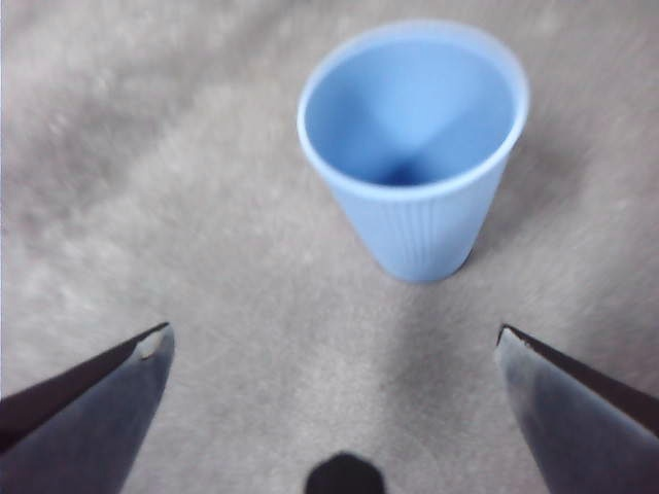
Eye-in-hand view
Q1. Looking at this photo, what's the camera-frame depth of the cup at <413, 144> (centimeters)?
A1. 22.6cm

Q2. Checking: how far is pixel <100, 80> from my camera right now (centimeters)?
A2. 38.6cm

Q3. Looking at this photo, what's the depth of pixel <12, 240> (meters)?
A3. 0.323m

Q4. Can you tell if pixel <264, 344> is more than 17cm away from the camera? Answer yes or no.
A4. yes

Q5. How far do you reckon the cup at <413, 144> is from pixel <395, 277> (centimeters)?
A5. 7.2cm

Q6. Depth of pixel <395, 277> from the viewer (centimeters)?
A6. 25.2cm

